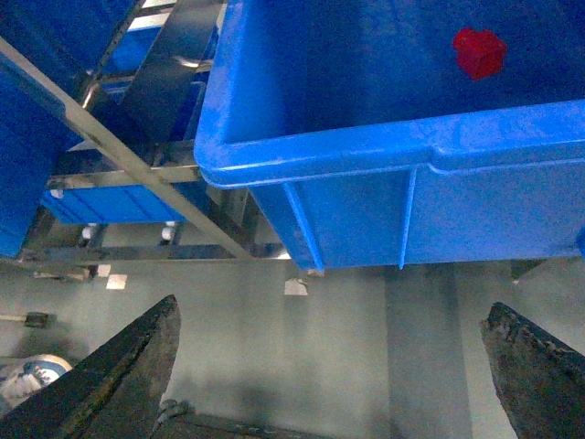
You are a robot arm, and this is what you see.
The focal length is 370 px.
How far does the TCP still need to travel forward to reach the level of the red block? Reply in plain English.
35.5 centimetres from the fingertips.

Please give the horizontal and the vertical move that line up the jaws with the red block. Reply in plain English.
Adjust 17.6 centimetres to the right and 3.8 centimetres up.

